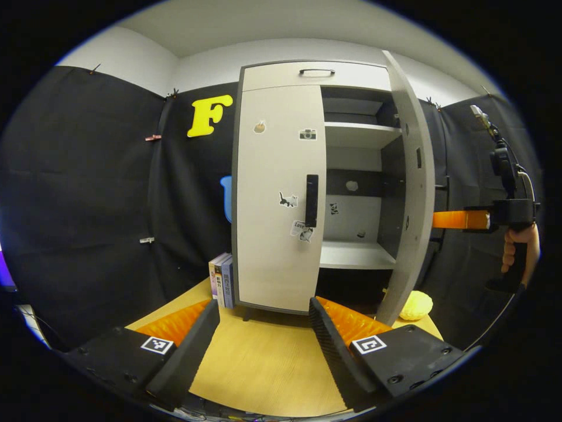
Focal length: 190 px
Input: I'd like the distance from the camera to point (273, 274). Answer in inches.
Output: The depth is 21.6 in.
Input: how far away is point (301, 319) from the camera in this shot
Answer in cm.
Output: Its depth is about 64.3 cm.
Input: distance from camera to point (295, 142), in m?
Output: Estimated at 0.486 m.
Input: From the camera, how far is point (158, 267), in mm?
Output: 1010 mm from the camera.
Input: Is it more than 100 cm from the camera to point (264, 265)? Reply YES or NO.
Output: NO
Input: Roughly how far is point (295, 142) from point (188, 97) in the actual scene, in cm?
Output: My estimate is 101.6 cm.
